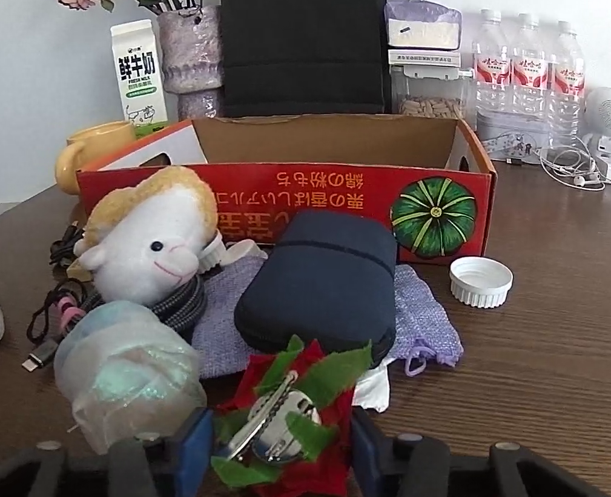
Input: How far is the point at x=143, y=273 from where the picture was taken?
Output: 0.228 m from the camera.
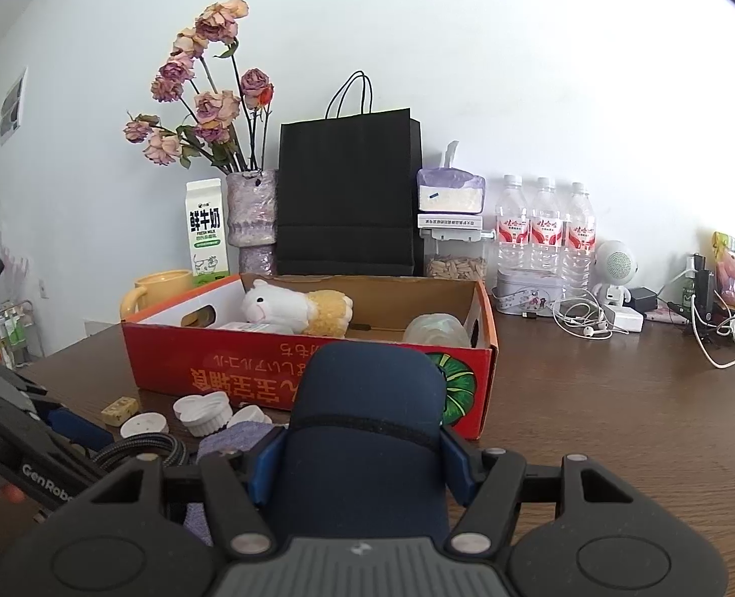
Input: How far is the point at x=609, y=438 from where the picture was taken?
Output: 0.234 m from the camera.
